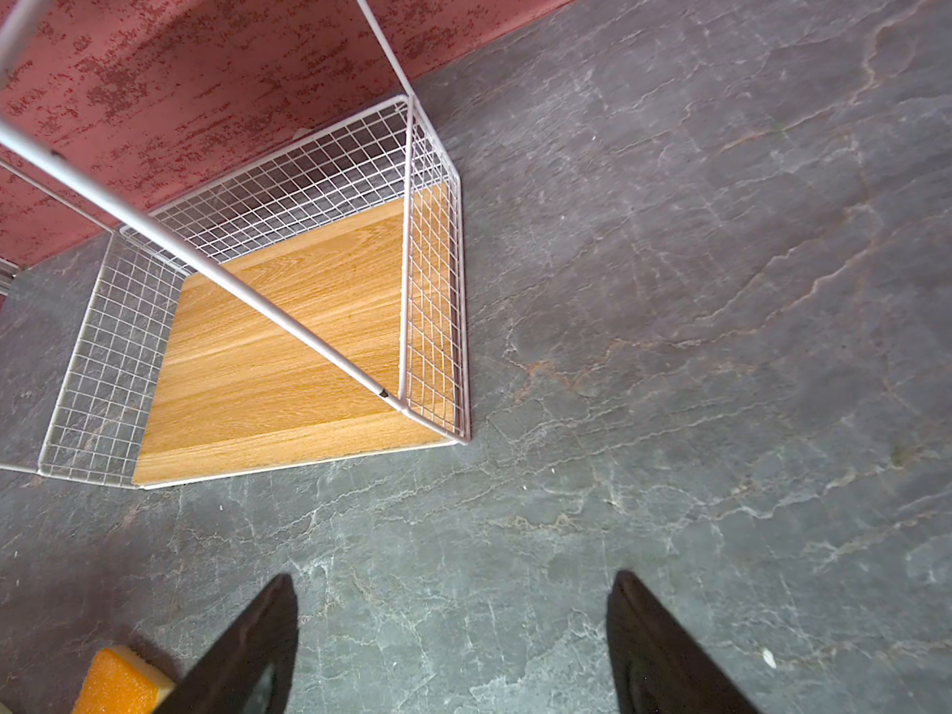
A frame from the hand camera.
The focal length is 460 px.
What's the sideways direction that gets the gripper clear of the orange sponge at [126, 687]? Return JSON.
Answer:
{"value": "right"}
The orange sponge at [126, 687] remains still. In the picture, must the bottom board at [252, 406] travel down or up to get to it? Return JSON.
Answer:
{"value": "down"}
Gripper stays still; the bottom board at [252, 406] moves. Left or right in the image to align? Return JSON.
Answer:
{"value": "right"}
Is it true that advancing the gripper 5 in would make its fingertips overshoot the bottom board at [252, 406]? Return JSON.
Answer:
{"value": false}
